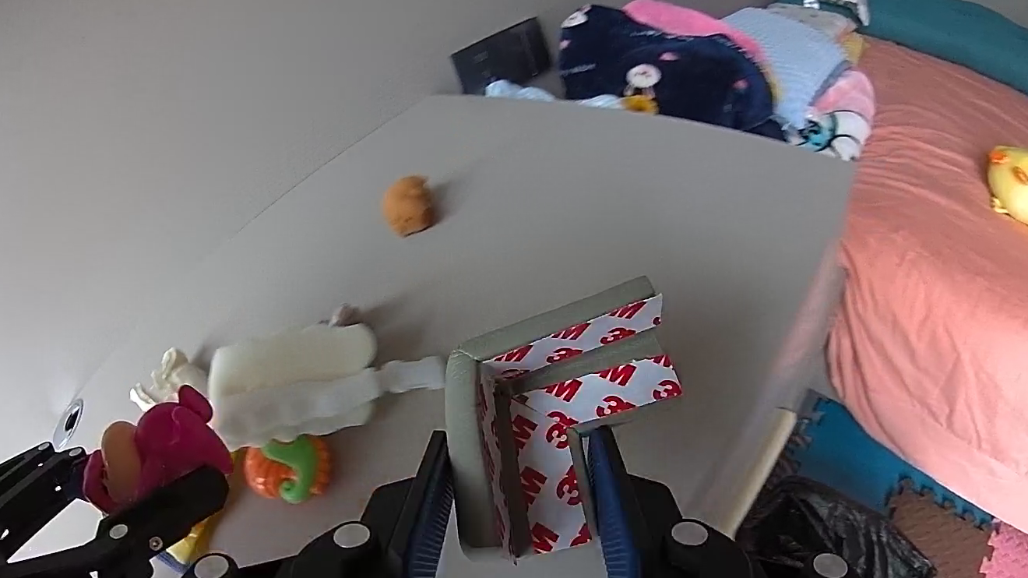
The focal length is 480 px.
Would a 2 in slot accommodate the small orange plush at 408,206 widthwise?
yep
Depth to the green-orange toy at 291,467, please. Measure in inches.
7.9 in, roughly.
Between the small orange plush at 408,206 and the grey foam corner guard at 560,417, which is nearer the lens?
The grey foam corner guard is in front.
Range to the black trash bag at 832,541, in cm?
The depth is 56.8 cm.
